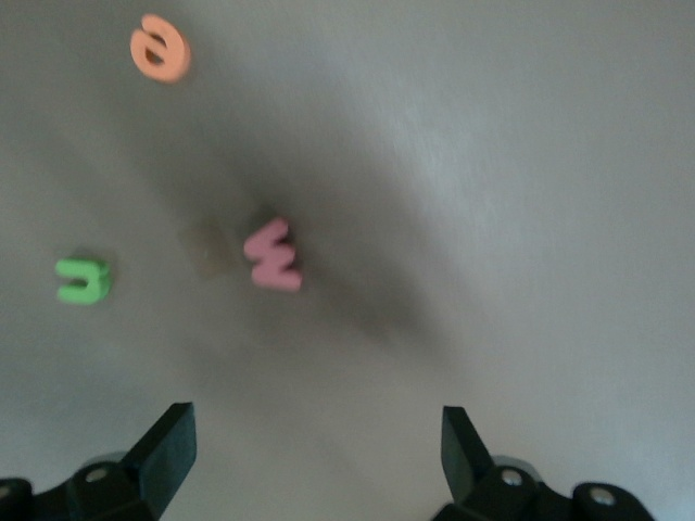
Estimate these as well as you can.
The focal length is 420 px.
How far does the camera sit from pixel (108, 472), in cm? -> 11 centimeters
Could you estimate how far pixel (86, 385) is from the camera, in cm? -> 24 centimeters
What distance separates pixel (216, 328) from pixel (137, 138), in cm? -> 11 centimeters
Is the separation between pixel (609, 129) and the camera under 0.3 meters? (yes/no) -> yes
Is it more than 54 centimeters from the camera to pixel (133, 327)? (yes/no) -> no
